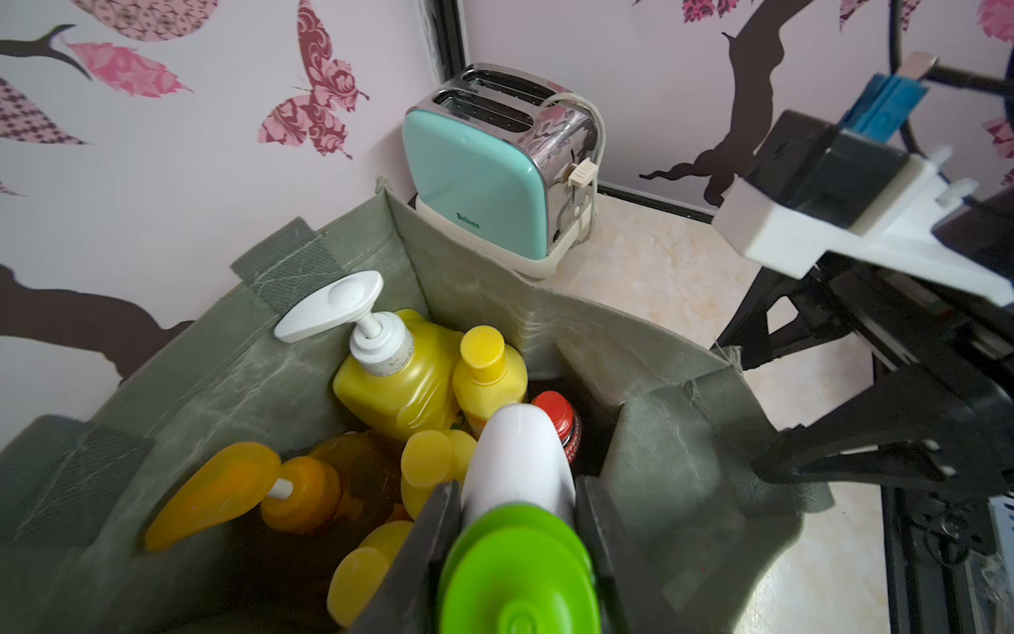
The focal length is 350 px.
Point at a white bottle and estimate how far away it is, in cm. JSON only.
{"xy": [519, 476], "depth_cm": 8.3}
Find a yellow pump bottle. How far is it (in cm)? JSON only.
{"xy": [392, 386], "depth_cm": 22.5}
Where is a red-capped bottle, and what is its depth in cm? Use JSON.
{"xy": [565, 412], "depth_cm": 23.9}
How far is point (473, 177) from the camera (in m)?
0.468
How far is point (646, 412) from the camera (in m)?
0.202
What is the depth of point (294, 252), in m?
0.185
